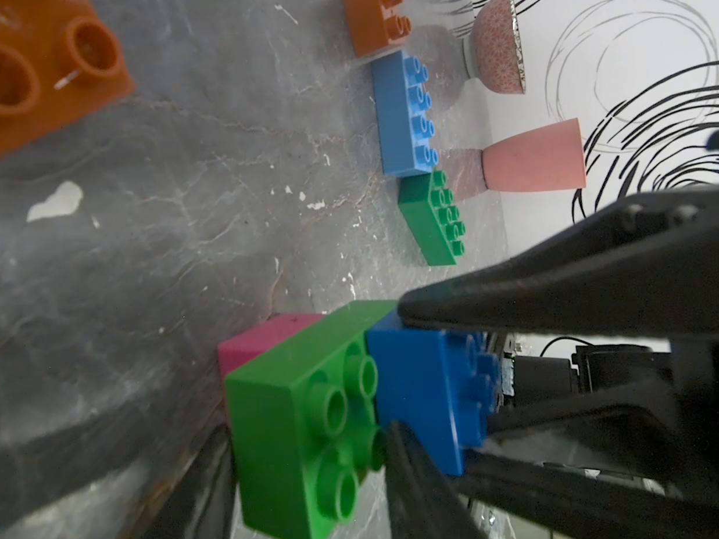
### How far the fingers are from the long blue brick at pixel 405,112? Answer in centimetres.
That's about 17.0 cm.

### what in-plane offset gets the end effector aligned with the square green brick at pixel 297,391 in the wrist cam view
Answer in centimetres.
Go 0.2 cm left and 2.4 cm up.

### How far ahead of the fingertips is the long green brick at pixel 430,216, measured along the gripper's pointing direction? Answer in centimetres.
15.1 cm from the fingertips.

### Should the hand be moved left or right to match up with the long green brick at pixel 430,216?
right

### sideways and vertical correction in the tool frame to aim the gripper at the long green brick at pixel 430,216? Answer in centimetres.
Move 7.7 cm right and 2.2 cm down.

